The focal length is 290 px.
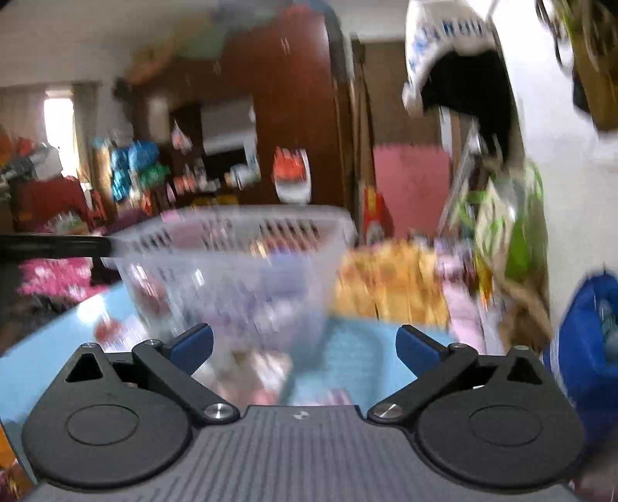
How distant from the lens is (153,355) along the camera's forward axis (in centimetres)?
7.7

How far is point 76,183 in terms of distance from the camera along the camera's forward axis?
96.78 inches

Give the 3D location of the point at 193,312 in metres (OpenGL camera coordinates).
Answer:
(-0.118, -0.057, -0.286)

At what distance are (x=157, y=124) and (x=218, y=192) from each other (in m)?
1.284

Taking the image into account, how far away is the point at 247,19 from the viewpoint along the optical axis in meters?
2.068

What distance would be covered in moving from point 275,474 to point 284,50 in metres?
2.820

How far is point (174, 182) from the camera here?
3053 millimetres

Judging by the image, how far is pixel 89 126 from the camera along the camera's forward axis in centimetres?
274.0

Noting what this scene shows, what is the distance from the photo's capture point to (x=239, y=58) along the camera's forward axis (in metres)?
2.264

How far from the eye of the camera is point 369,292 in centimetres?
86.1

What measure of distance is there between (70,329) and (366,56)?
10.123ft

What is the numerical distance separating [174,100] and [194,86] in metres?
0.333

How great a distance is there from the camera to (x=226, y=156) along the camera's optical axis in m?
3.021

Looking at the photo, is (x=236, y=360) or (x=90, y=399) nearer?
(x=90, y=399)

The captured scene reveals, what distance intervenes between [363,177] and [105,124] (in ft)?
11.456

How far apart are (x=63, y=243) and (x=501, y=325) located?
1044mm

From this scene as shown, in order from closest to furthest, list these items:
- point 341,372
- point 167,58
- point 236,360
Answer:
1. point 236,360
2. point 341,372
3. point 167,58

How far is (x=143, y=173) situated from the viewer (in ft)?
9.181

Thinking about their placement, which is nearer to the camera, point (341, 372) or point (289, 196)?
point (341, 372)

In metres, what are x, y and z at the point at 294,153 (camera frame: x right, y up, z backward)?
(-0.094, 0.921, -2.430)

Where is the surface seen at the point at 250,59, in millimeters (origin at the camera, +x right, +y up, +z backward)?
(-525, 1895, -2241)

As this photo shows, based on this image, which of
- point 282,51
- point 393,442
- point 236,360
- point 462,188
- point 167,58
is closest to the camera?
point 393,442

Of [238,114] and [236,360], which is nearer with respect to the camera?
[236,360]
